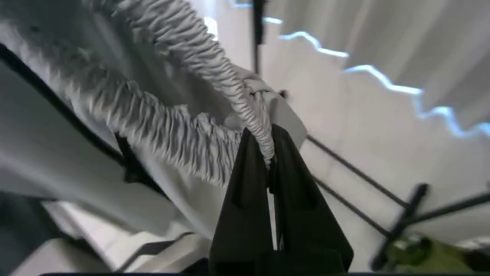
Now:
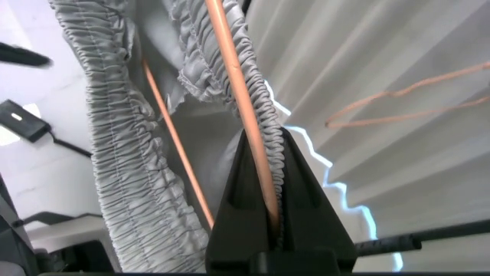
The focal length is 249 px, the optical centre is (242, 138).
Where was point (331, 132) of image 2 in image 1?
[407, 51]
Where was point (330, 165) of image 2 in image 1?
[419, 92]
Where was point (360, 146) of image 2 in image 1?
[458, 51]
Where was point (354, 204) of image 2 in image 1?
[470, 124]
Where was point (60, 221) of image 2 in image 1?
[164, 248]
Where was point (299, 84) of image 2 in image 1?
[346, 14]
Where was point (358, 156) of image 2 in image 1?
[458, 64]
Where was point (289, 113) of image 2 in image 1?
[344, 54]
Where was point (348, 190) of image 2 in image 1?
[455, 111]
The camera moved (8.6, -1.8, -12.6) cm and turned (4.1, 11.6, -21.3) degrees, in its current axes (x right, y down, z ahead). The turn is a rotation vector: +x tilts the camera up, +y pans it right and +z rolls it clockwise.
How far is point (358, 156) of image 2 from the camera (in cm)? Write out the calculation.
Match in image 1: (458, 64)
Lens distortion: too large to triangulate
Depth by eye ≈ 122.4 cm
